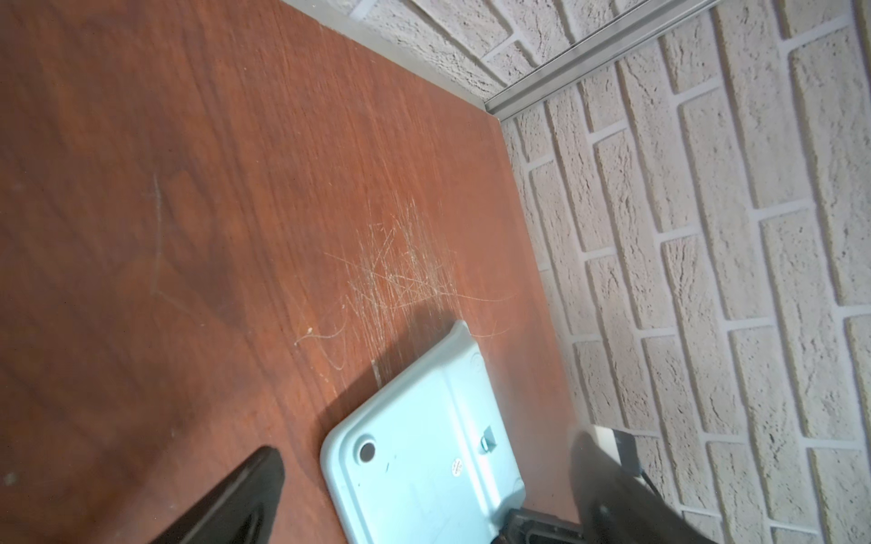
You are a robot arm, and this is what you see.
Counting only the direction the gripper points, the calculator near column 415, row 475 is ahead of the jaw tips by 4.7 cm.
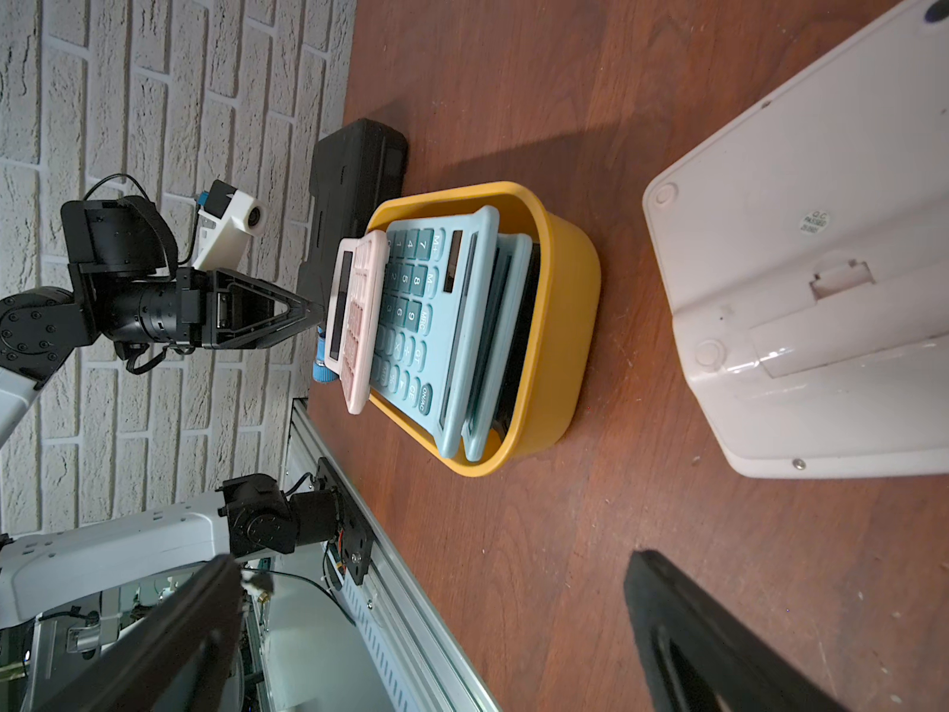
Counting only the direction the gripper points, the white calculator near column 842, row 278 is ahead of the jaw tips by 7.8 cm.
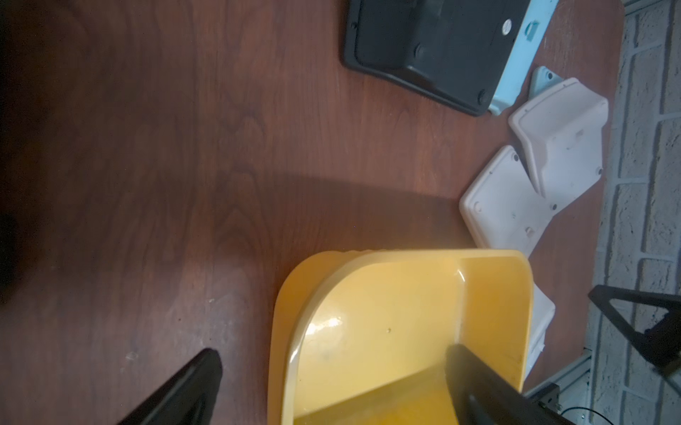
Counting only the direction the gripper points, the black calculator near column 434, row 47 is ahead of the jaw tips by 14.4 cm.
